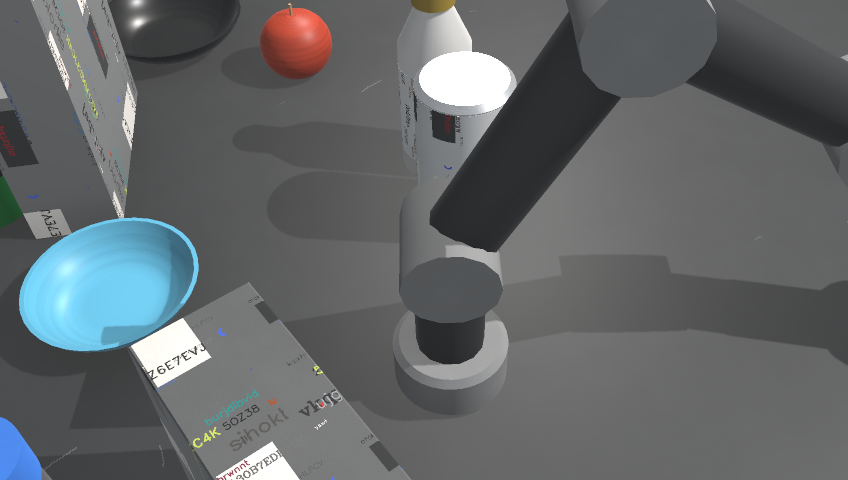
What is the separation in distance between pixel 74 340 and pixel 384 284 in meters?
0.204

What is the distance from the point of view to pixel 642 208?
2.076 feet

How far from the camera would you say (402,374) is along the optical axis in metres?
0.508

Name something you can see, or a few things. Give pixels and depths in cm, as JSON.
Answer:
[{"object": "bowl", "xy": [109, 285], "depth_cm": 59.1}]

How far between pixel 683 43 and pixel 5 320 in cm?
47.2

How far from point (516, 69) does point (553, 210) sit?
0.178 meters

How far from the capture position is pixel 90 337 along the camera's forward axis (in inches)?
22.00

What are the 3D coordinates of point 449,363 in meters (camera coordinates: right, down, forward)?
(0.015, 0.072, 0.499)

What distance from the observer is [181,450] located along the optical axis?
0.398m

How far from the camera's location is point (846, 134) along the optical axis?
1.415 feet

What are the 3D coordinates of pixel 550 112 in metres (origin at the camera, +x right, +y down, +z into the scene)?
(0.054, -0.055, 0.370)

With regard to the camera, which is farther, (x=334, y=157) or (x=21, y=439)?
(x=334, y=157)

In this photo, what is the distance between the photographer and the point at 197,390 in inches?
14.19

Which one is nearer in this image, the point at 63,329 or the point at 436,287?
the point at 436,287

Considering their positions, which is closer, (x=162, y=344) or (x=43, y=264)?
(x=162, y=344)

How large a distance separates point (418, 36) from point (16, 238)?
0.329m

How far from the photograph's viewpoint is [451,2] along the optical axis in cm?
57.0

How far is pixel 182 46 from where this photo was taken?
2.590 feet
